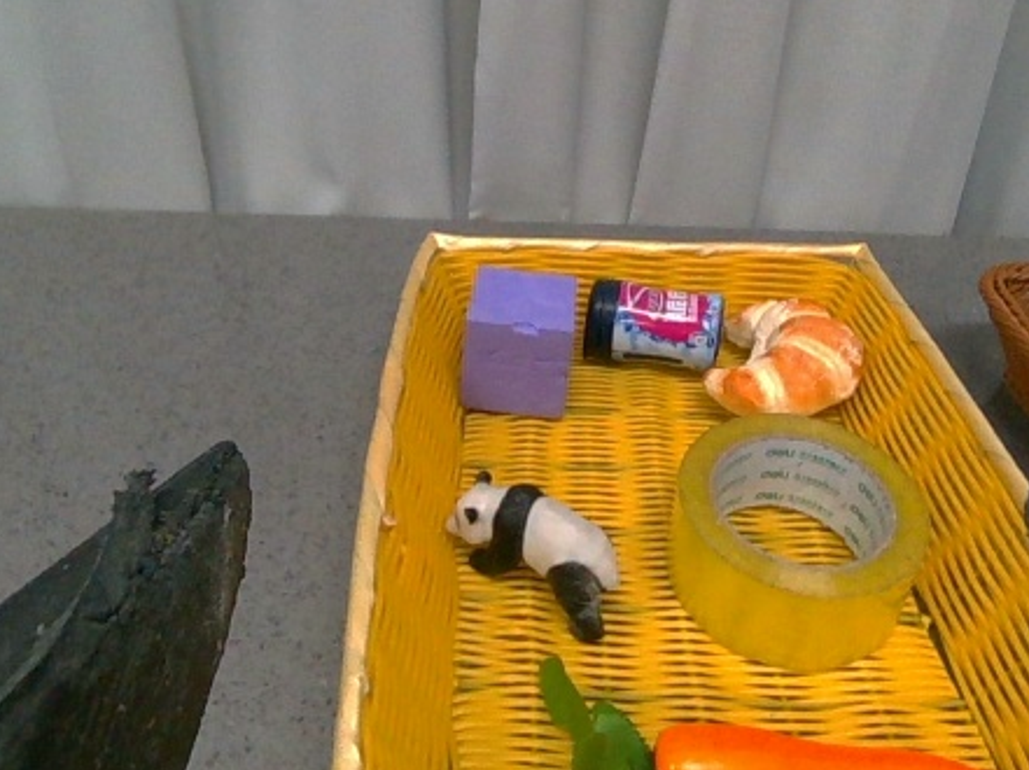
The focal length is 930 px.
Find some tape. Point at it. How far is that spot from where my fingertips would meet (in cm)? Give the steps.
Where the fingertips would meet: at (638, 477), depth ≈ 10.2 cm
Tape: at (792, 614), depth ≈ 37.7 cm
Forward = object depth − fingertip depth = 37.7 − 10.2 = 27.5 cm
Right of the fingertips ≈ 9.0 cm
Down from the fingertips ≈ 10.6 cm
Distance = √(forward² + right² + down²) = √(27.5² + 9.0² + 10.6²) = 30.8 cm
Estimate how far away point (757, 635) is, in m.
0.390
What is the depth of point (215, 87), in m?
0.679
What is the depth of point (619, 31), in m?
0.658
